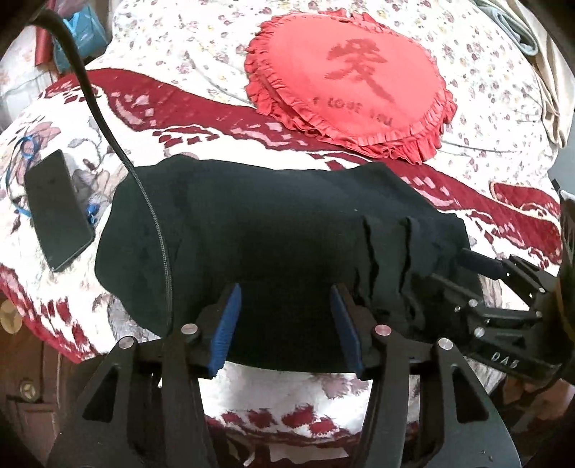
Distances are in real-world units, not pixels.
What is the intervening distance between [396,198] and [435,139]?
0.835 ft

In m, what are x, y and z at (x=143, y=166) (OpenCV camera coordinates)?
(-0.132, -0.064, 0.168)

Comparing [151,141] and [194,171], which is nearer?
[194,171]

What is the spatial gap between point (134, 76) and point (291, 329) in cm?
50.1

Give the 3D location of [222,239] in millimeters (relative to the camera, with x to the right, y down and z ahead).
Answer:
(-46, 3, 157)

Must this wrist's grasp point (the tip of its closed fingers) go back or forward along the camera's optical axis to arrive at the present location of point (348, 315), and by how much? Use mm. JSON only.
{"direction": "back", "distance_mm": 43}

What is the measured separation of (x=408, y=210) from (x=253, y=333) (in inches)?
7.96

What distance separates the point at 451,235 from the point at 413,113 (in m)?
0.233

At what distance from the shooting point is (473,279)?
0.533 feet

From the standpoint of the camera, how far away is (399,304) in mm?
158

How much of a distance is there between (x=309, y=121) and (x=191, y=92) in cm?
26.2

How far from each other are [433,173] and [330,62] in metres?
0.262

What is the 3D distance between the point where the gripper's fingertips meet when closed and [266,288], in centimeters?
2.7

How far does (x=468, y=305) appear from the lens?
4.14 inches

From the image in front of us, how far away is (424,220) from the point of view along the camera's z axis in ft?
0.670

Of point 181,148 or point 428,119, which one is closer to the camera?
point 181,148

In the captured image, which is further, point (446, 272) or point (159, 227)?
point (446, 272)

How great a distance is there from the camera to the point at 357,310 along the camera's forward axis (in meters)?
0.089

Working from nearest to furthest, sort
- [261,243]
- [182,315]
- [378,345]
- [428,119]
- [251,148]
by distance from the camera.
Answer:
[378,345]
[182,315]
[261,243]
[251,148]
[428,119]

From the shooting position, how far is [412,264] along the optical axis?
172 mm

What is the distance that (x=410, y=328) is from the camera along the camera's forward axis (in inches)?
5.81

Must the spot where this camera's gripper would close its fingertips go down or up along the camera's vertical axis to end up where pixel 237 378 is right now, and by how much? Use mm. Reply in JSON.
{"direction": "down", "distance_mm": 80}

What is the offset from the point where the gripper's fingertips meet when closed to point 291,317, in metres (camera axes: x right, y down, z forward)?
(0.005, 0.024, 0.020)

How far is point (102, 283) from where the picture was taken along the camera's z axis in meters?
0.126

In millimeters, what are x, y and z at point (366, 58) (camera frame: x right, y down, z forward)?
(136, -295, 263)

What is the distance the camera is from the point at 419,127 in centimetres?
30.6

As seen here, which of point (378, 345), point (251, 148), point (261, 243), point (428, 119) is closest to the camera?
point (378, 345)
